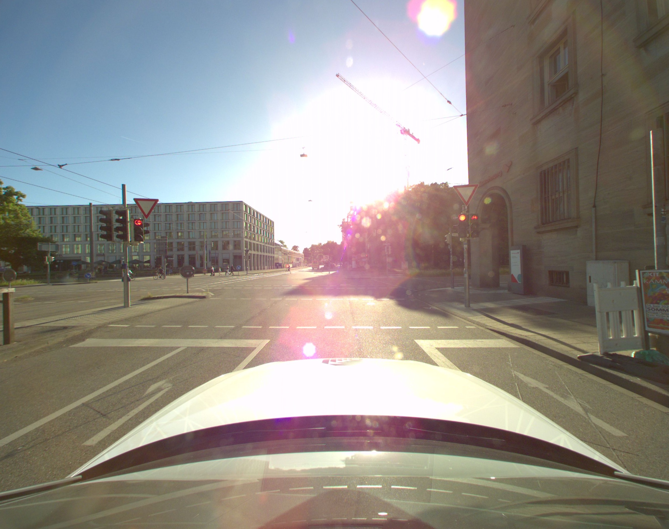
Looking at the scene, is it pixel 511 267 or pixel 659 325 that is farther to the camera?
pixel 511 267

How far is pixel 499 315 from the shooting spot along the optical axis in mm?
6942

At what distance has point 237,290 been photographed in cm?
1483

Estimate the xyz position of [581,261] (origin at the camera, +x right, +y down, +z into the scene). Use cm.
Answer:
(755, -4, 779)

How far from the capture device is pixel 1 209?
3903 centimetres

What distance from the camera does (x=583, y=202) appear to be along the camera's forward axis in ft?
25.2

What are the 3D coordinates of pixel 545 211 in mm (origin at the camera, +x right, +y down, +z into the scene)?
(7545, -1853, 9167)

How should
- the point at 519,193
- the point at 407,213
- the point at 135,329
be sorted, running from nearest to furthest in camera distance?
1. the point at 135,329
2. the point at 519,193
3. the point at 407,213

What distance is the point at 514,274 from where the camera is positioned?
10.3 m

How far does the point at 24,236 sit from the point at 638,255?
201 ft

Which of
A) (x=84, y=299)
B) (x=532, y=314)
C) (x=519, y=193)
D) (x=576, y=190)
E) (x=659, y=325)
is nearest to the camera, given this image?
(x=659, y=325)

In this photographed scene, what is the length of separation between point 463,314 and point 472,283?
7.82m

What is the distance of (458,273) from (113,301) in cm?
2547

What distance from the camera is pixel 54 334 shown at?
5459 mm

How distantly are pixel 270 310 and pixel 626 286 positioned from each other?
831 centimetres

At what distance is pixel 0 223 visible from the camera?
3798cm

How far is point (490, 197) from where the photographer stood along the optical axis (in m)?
12.8

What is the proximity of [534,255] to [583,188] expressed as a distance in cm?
279

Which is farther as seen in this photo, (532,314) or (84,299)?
(84,299)

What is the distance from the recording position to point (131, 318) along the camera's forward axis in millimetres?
7298

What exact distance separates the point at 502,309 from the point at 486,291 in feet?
13.6

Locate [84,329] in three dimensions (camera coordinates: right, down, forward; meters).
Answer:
(-6.07, 1.57, 5.96)

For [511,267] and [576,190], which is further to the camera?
[511,267]
